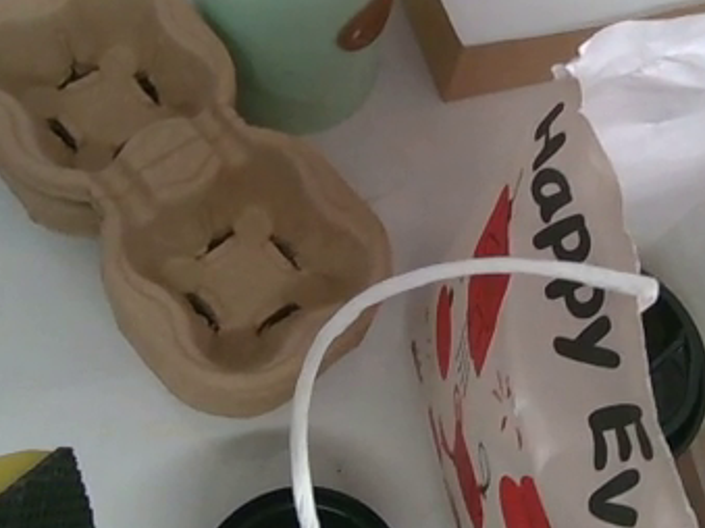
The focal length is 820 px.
**Find the depth of the spot at (63, 337). Report lengths in centimeters.**
Approximately 42.1 cm.

**distance from camera to the spot at (362, 273), in centimeters?**
Approximately 36.0 cm.

**Pick the nearer of the spot at (514, 200) and the spot at (275, 481).**
The spot at (514, 200).

**Would the spot at (699, 385) be more than 60 cm from the camera in this shot?**
No.

**How far off is the spot at (529, 173) from whoever took this picture, in centimeters?**
Approximately 20.8 cm.

**Please report the distance between the lens and the spot at (520, 67). Report lengths in centimeters.**
Approximately 47.4 cm.

